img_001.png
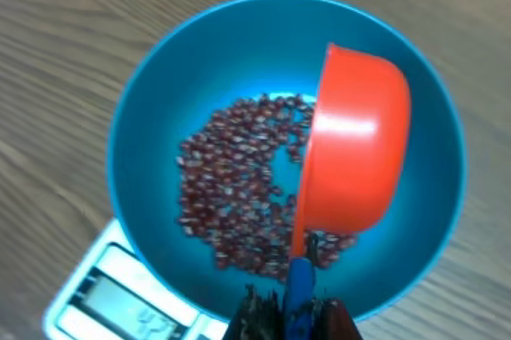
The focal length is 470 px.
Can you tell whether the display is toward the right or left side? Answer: left
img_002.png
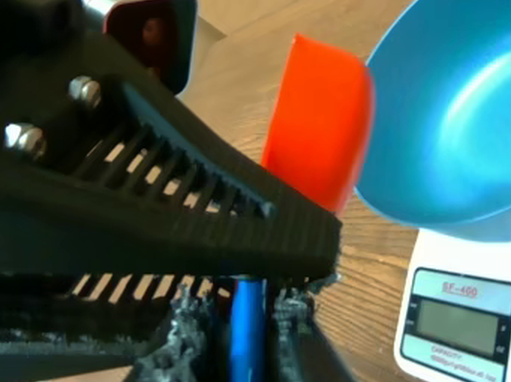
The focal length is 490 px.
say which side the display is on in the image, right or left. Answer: right
